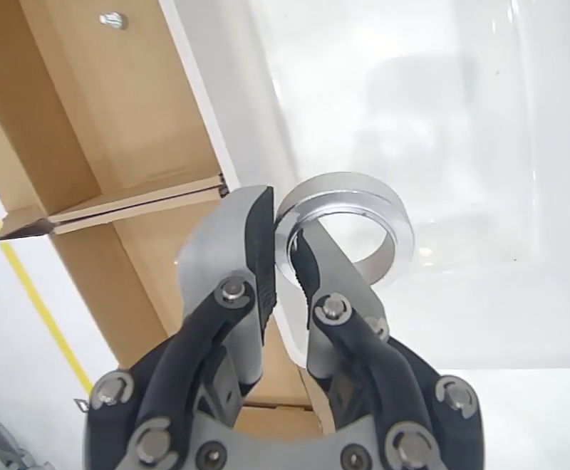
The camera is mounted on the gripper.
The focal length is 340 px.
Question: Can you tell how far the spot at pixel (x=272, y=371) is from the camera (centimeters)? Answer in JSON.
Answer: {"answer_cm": 40.3}

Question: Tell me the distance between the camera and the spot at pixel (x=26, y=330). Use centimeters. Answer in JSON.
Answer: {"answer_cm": 194.9}

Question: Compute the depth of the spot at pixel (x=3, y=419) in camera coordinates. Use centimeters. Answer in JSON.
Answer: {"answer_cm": 267.1}

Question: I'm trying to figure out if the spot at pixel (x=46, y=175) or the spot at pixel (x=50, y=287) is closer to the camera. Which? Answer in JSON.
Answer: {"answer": "spot at pixel (x=46, y=175)"}

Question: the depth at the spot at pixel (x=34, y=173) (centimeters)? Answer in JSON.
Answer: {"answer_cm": 32.9}

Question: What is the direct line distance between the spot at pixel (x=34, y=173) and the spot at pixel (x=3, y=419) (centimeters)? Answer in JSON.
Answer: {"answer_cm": 348.5}

